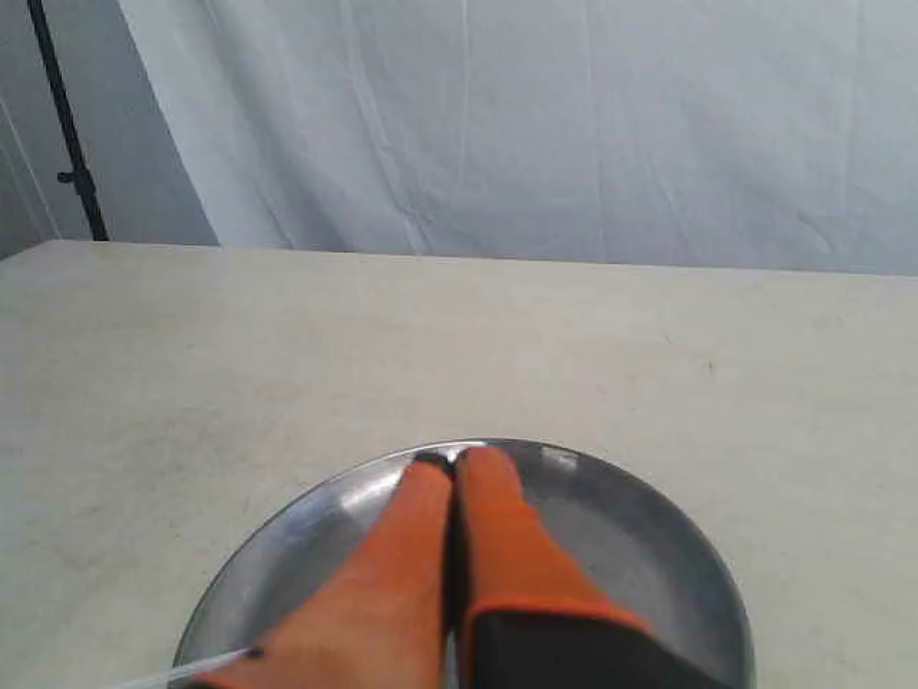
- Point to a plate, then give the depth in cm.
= (x=646, y=546), 36.7 centimetres
